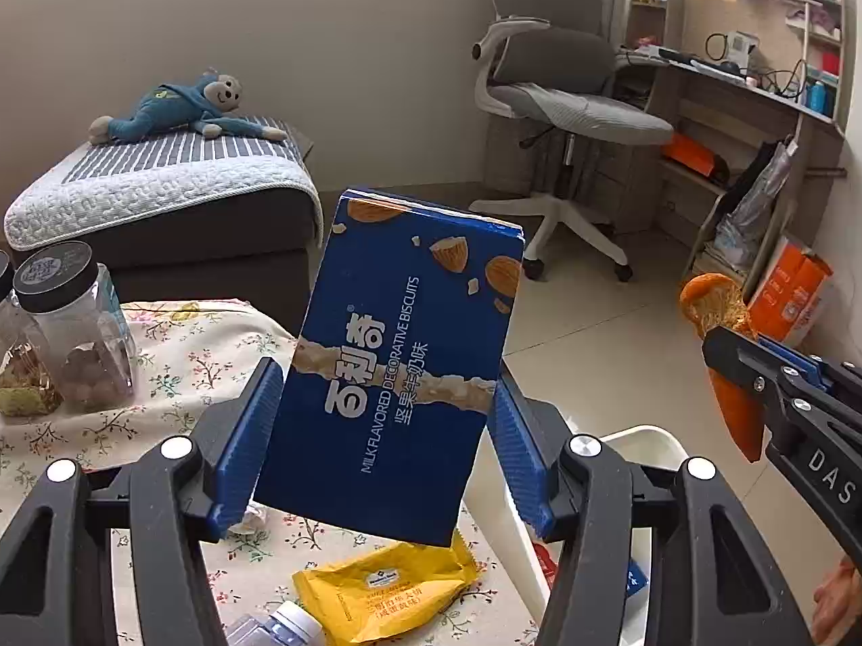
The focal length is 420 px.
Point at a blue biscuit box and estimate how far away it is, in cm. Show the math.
Position in the image: (396, 356)
Endpoints: (299, 338), (491, 397)
Apparent size = √((491 − 299)² + (397 − 338)²) = 201 px
Actual size ≈ 5.2 cm
Distance = focal length × actual size / apparent size = 420 × 5.2 / 201 = 10.9 cm
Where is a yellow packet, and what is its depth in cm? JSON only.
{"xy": [390, 586], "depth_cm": 23.3}
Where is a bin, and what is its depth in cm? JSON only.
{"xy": [653, 438], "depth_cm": 35.5}
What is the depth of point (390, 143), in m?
1.32
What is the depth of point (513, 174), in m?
1.43
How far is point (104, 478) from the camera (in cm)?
6.7
